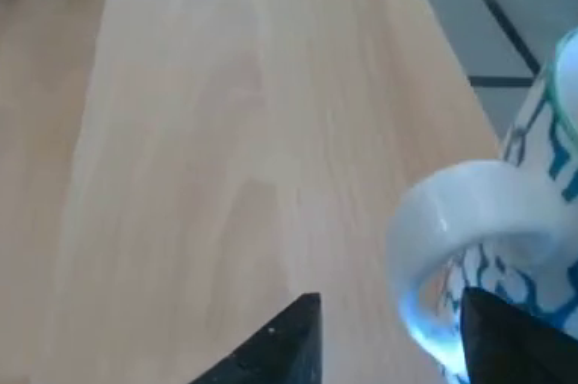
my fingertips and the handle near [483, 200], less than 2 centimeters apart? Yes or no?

No

